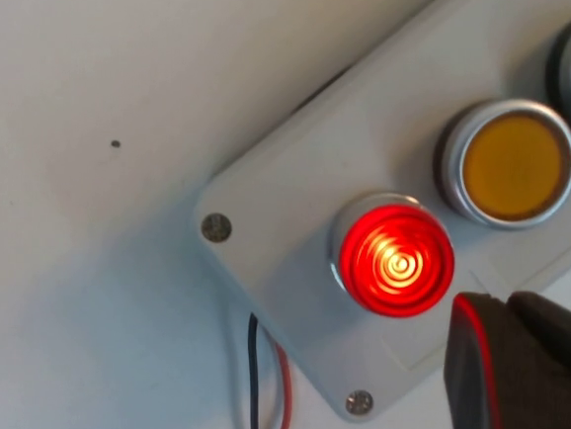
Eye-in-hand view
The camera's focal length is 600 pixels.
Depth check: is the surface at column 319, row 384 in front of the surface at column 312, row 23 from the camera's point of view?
yes
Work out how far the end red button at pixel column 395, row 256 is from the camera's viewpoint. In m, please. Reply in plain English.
Its depth is about 0.130 m.
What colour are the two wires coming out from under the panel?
One wire is black and the other is red.
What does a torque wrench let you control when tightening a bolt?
The amount of torque applied
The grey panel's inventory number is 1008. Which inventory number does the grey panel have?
The grey panel's inventory number is 1008.
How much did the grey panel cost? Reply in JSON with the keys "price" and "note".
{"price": null, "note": "I can't tell the panel's price from the photo."}
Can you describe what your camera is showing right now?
I see a pale grey control panel, set at an angle on a light surface, with a lit red round light or button, an amber one beside it, part of another at the right edge, two wires below and part of a dark gripper at the lower right.
